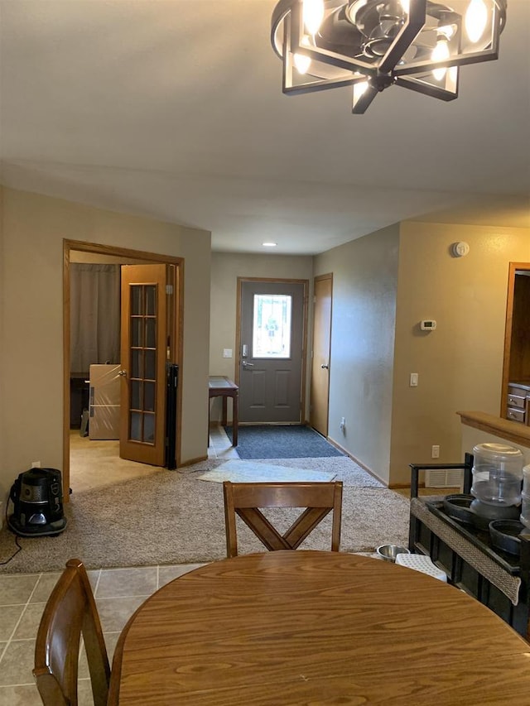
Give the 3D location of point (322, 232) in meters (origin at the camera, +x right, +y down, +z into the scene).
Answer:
(0.58, -1.21, 5.08)

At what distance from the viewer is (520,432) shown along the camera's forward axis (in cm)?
278

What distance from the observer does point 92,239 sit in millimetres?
4094

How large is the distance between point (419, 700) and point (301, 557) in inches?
25.2

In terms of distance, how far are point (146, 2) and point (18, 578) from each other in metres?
2.93

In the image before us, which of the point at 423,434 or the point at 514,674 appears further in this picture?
the point at 423,434

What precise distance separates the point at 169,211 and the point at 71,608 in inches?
140

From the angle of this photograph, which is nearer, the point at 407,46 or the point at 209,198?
the point at 407,46

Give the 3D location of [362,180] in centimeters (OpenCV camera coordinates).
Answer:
(61, -107, 316)

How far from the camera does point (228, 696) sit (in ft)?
3.33

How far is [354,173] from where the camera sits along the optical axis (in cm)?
299

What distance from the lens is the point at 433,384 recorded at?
4570 millimetres

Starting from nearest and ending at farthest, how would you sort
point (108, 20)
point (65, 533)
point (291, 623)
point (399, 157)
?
1. point (291, 623)
2. point (108, 20)
3. point (399, 157)
4. point (65, 533)

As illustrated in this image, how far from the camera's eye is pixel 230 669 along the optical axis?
1092 millimetres

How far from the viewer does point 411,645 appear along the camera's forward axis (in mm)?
1202

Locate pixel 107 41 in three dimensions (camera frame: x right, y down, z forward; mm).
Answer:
(-503, -992, 1613)

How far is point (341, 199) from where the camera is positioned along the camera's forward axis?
3.65 m

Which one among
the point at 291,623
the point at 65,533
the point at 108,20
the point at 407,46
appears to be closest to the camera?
the point at 407,46

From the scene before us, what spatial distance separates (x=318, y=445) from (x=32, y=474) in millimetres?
3449

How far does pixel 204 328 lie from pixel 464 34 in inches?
164

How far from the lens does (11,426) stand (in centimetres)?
363

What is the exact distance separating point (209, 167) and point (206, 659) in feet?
8.33

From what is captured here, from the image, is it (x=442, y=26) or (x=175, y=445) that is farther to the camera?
(x=175, y=445)
